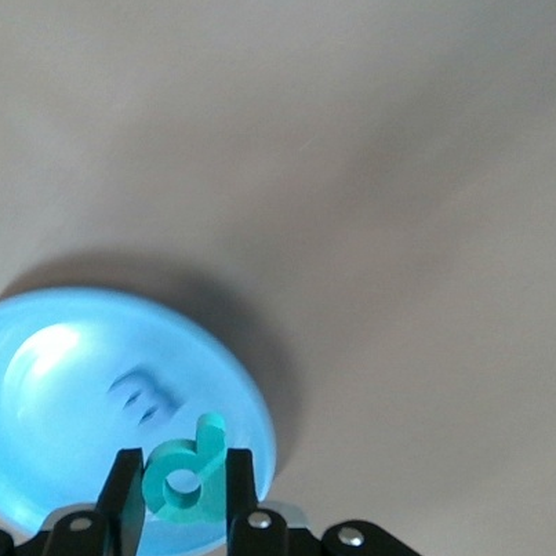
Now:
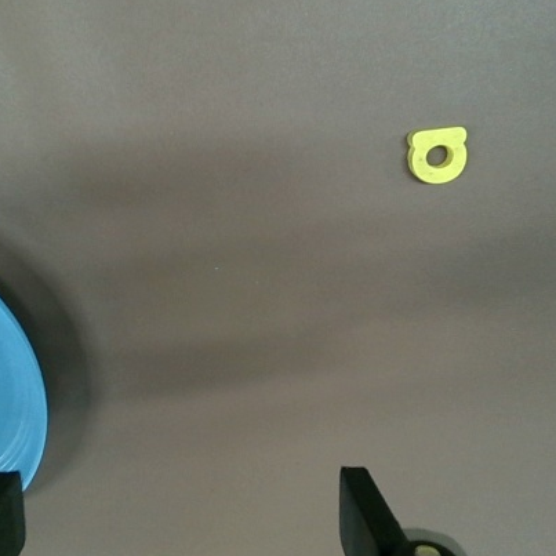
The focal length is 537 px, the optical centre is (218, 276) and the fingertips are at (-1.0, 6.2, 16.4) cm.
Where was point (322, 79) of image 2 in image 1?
out of view
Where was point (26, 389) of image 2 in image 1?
[220, 370]
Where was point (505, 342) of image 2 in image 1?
out of view
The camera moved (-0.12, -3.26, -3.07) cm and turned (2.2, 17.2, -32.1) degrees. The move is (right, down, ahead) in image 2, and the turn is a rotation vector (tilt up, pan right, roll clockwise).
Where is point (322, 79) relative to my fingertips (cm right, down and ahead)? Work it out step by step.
Match in image 1: out of view, so can't triangulate
Depth by eye: about 24.1 cm
Right of the camera = (x - centre x) * depth / focal length = (322 - 218) * 24.1 / 537 = 4.7 cm
Down from the camera = (y - centre y) * depth / focal length = (79 - 276) * 24.1 / 537 = -8.8 cm
Offset = (right, down, depth) - fingertips = (4.7, -8.8, 24.1) - (-1.0, 6.2, 16.4) = (5.7, -15.0, 7.7) cm
Between the fingers? no
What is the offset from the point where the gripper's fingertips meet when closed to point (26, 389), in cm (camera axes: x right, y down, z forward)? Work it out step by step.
Match in image 1: (220, 370)
Lens distortion: small
Without the rotation = (220, 370) rotated by (-2.2, -17.2, 32.1) degrees = (1, 336)
Shift in y = 336 - 389 = -53 px
Pixels from centre = 336 - 276 = 60 px
Depth = (focal length * move down - pixels from centre * move ahead) / shift = (537 * (-3.26) - 60 * (-3.07)) / (-53) = (-1750.62 - (-184.2)) / (-53) = -1566.42 / (-53) = 29.6 cm
Right of the camera = (x - centre x) * depth / focal length = (26 - 218) * 29.6 / 537 = -10.6 cm
Down from the camera = (y - centre y) * depth / focal length = (389 - 276) * 29.6 / 537 = 6.2 cm
Offset = (right, down, depth) - fingertips = (-10.6, 6.2, 29.6) - (-1.0, 6.2, 16.4) = (-9.6, 0.0, 13.2) cm
Between the fingers? no
